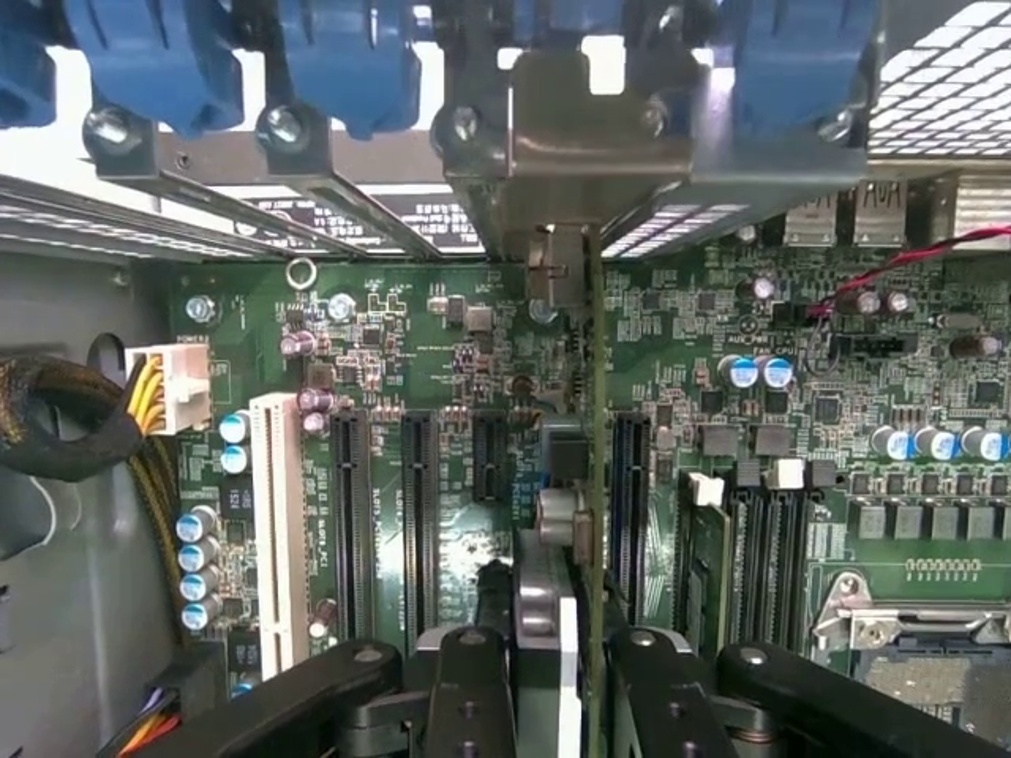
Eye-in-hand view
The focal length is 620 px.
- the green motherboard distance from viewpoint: 16.4 centimetres.
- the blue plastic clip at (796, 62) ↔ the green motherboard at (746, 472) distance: 12.5 centimetres.
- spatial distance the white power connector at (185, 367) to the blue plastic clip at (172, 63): 12.6 centimetres.
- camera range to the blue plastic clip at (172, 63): 5.8 centimetres.
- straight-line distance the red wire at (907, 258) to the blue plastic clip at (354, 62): 12.5 centimetres.
